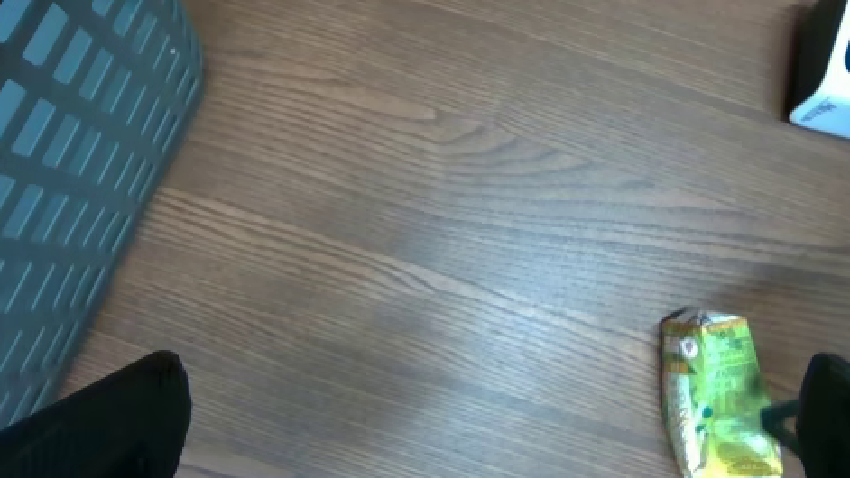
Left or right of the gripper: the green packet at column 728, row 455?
Right.
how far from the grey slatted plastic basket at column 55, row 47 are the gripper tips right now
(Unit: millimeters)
~256 mm.
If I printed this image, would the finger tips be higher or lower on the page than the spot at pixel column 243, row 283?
Lower.
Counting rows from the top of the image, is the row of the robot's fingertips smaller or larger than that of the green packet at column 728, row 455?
Smaller.
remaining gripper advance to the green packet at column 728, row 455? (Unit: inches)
~7.8 in.
